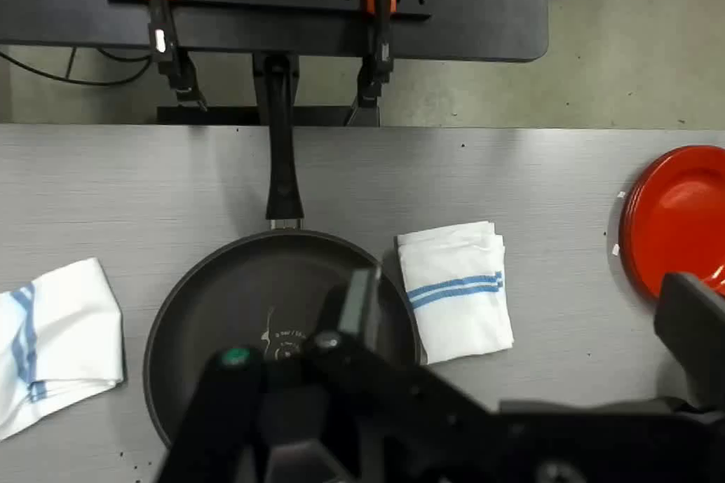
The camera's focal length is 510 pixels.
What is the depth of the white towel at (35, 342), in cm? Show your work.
Real size: about 14.1 cm
Edge pixels: (18, 290), (58, 409)
Size in the image = sqrt((58 - 18)^2 + (409 - 290)^2) = 126 px
Distance from the camera = focal length * real size / size in the image = 510 * 14.1 / 126 = 57.1 cm
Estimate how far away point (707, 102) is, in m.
1.741
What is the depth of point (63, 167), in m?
0.576
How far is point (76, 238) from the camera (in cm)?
58.1
